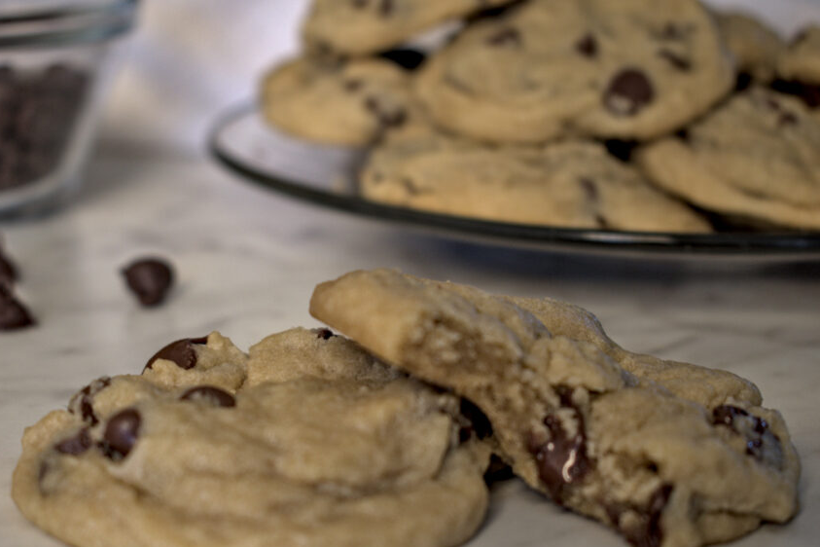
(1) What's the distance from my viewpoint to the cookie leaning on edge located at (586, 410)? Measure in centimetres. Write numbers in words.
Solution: twenty-three centimetres
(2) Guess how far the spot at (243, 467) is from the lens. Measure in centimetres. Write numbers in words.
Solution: twenty-two centimetres
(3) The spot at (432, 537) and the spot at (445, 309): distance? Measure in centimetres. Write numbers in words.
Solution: three centimetres
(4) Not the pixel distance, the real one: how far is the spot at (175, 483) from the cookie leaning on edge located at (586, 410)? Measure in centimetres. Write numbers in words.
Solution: six centimetres
